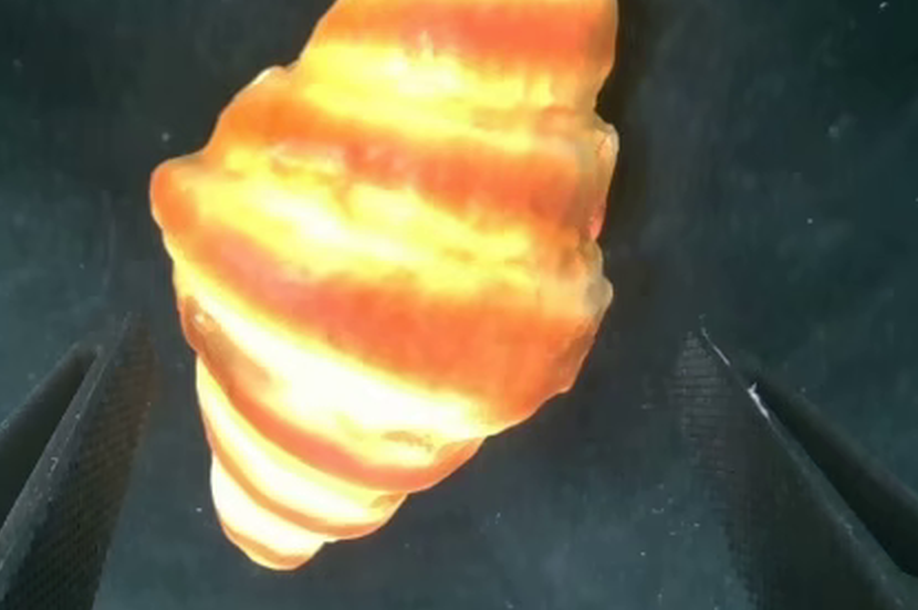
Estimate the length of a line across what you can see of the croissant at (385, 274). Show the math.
True span: about 7.2 cm
Edges: (173, 274), (602, 274)
Apparent span = 602 - 173 = 429 px
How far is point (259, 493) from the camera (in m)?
0.145
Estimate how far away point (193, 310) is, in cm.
12.1
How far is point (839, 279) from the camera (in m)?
0.143
